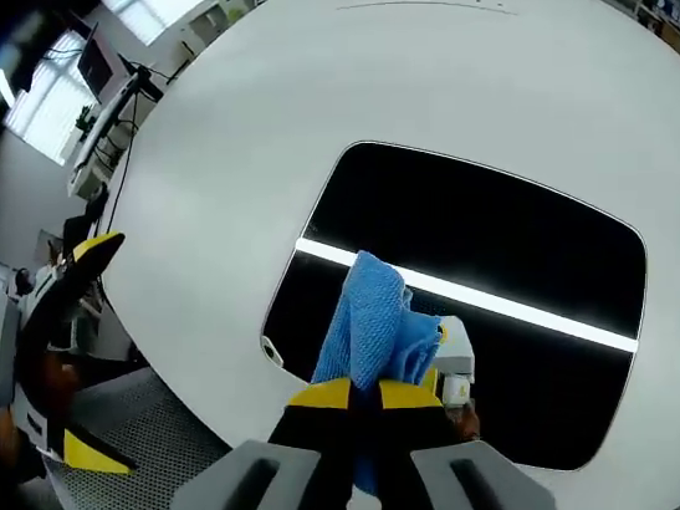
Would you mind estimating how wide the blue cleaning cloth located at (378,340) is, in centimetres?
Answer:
Around 4.8 cm, I'd say.
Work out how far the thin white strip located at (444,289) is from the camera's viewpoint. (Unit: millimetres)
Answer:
131 mm from the camera.
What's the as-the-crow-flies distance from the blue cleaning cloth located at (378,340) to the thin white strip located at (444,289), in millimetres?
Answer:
About 52 mm, straight-line.
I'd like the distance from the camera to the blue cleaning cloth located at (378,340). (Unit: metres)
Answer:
Looks like 0.100 m.
